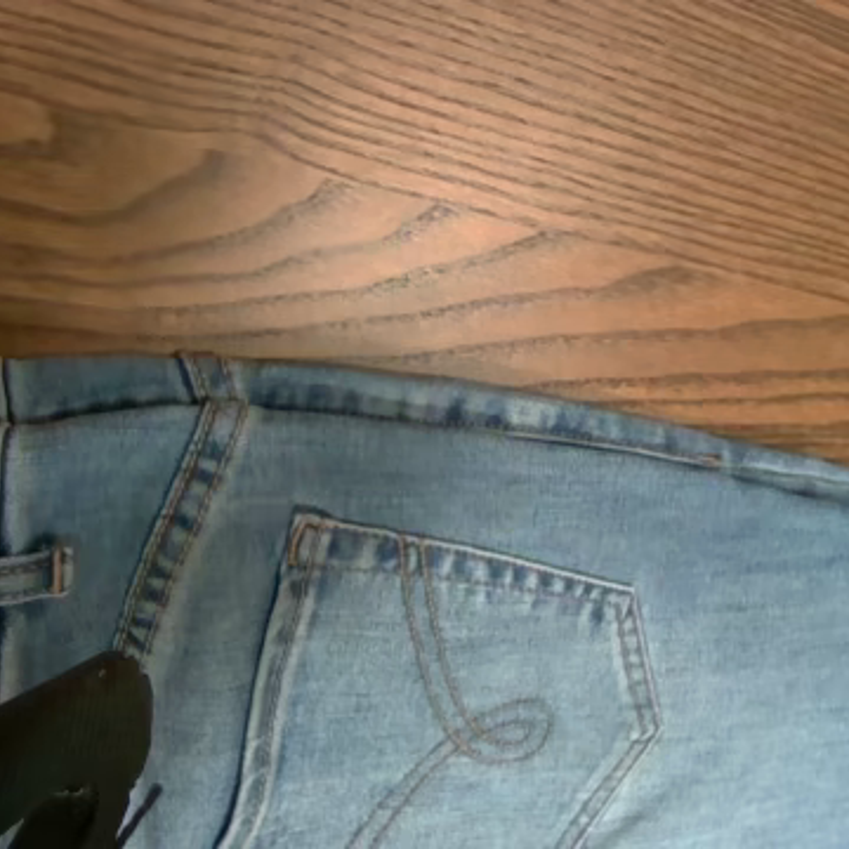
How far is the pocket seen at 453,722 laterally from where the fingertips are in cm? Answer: Left 2.0 centimetres.
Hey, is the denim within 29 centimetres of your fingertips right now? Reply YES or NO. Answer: YES.
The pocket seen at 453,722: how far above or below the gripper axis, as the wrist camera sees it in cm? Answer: Down 12.3 centimetres.
